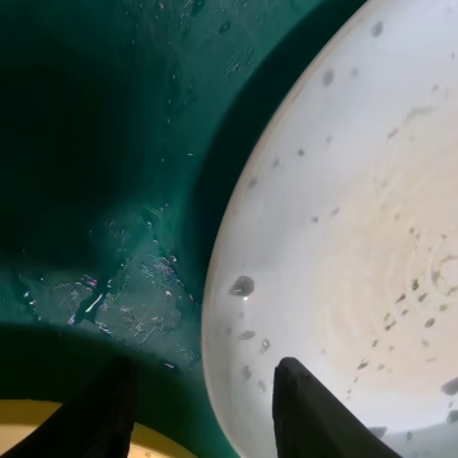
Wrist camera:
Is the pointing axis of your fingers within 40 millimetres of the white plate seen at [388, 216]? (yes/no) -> No
